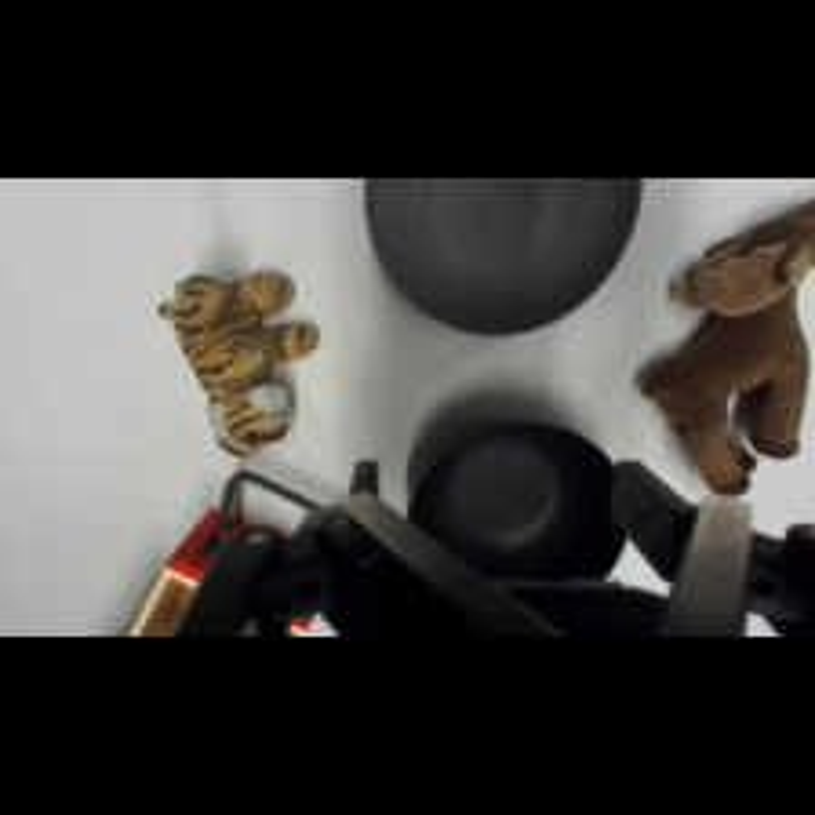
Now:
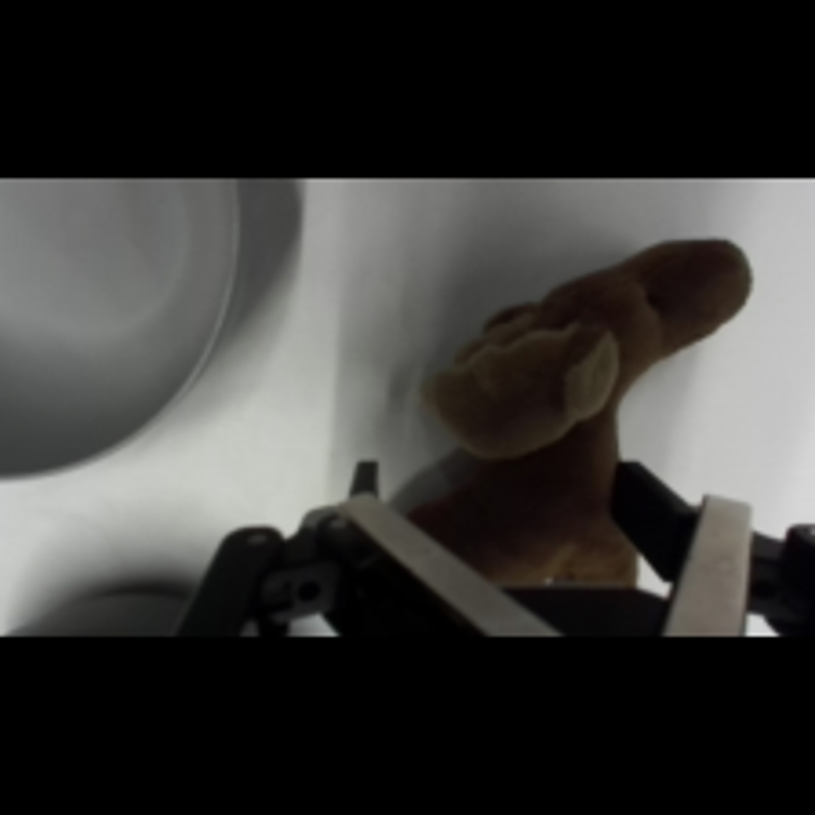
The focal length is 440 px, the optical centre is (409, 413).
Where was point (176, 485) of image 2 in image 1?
[514, 359]
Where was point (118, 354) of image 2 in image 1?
[501, 282]
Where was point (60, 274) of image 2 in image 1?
[471, 240]
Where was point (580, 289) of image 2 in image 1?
[775, 226]
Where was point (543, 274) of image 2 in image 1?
[733, 222]
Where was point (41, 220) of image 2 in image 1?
[466, 211]
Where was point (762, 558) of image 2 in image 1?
on the gripper
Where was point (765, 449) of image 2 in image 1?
out of view
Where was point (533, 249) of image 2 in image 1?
[728, 208]
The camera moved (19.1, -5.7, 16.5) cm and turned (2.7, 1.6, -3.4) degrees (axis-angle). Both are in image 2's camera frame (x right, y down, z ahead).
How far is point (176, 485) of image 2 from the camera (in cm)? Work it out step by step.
Same point in image 1: (514, 359)
Lens distortion: small
Without the rotation = (514, 359) rotated by (-2.7, -1.6, 3.4) degrees = (503, 386)
Parallax in x = 503 - 176 = 327 px
Pixels from centre = 503 - 409 = 94 px
Depth = (focal length * move right - pixels from centre * move ahead) / parallax = (440 * 19.1 - 94 * 16.5) / 327 = (8404 - 1551) / 327 = 6853 / 327 = 21.0 cm
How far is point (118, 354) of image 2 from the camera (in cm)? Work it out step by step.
Same point in image 1: (501, 282)
Lens distortion: small
Without the rotation = (501, 282) rotated by (-2.7, -1.6, 3.4) degrees = (494, 310)
Parallax in x = 494 - 118 = 376 px
Pixels from centre = 494 - 409 = 85 px
Depth = (focal length * move right - pixels from centre * move ahead) / parallax = (440 * 19.1 - 85 * 16.5) / 376 = (8404 - 1402.5) / 376 = 7001.5 / 376 = 18.6 cm
